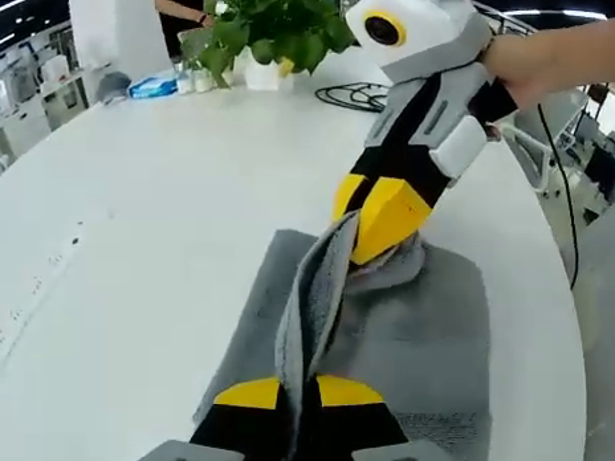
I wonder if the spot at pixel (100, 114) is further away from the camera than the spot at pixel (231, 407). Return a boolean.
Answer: true
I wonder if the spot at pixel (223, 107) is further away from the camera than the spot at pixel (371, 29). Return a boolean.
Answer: true
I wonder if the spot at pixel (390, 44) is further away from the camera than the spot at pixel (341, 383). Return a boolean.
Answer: true
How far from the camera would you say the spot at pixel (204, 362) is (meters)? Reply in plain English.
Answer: I'd say 0.174 m.
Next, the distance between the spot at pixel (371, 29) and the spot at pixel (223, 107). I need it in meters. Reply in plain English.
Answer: About 0.455 m.
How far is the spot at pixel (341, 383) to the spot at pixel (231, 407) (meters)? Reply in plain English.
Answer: Around 0.041 m.
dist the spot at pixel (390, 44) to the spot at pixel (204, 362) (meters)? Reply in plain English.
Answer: About 0.242 m, straight-line.
